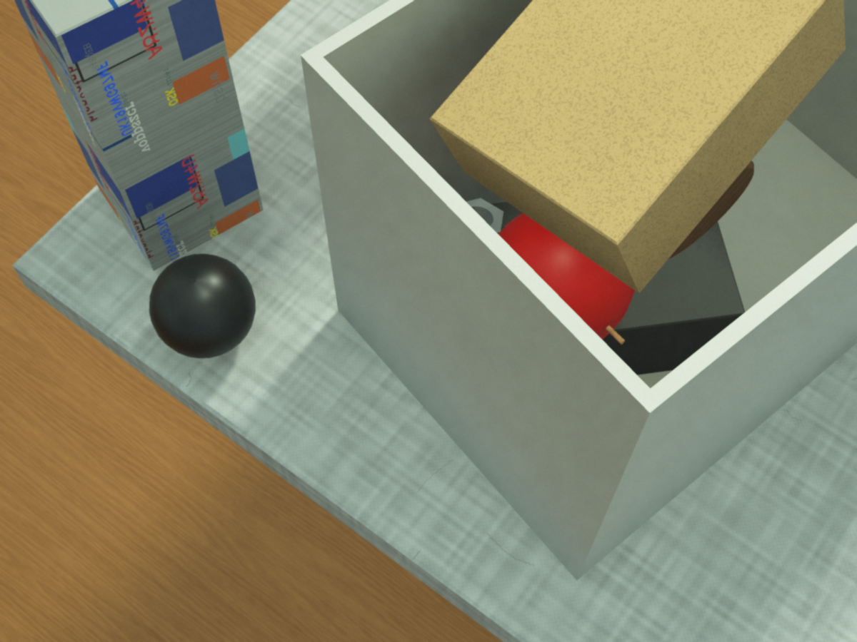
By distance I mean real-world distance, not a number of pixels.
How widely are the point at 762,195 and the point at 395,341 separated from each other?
0.25m

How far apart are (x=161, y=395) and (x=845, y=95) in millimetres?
1005

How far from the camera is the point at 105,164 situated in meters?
0.60

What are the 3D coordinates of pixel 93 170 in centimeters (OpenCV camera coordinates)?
(-19.0, -8.6, 66.7)

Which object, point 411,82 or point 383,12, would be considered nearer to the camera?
point 383,12

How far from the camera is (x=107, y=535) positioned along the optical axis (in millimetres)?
1383

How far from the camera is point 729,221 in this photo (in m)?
0.69

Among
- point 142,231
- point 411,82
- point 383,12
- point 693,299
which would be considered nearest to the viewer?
point 383,12

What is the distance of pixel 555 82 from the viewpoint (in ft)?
1.54

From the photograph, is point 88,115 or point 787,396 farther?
point 787,396

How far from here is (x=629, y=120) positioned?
453mm

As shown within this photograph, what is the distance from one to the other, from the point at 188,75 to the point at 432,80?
0.396 ft

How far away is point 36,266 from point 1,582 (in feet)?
2.63

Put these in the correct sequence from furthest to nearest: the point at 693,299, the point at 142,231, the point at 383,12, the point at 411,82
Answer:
the point at 142,231, the point at 693,299, the point at 411,82, the point at 383,12

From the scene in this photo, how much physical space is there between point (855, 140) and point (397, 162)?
1.152ft

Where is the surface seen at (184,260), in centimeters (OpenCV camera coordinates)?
(-12.9, -3.2, 62.2)

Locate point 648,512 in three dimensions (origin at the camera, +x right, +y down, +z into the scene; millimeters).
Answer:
(110, 96, 587)

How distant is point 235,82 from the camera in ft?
2.43

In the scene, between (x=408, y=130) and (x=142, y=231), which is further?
(x=142, y=231)

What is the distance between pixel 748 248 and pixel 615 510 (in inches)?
9.28

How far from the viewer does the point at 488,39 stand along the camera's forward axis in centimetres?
54.6

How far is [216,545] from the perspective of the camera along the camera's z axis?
1378 mm

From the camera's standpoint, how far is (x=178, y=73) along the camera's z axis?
0.56 metres
